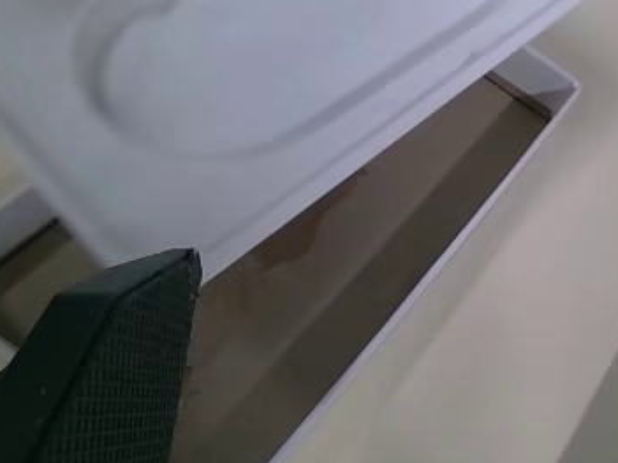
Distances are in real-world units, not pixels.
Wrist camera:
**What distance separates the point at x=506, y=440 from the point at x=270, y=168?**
The distance is about 93 mm.

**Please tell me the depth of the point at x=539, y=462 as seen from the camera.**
Close to 176 mm.

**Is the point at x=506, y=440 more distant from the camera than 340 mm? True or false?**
false

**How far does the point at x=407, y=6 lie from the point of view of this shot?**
199 mm, roughly.

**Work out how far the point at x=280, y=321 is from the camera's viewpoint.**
Roughly 187 mm from the viewpoint.

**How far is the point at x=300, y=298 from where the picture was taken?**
The depth is 191 mm.

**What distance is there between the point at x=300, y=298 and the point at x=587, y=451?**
Best guess: 87 mm.

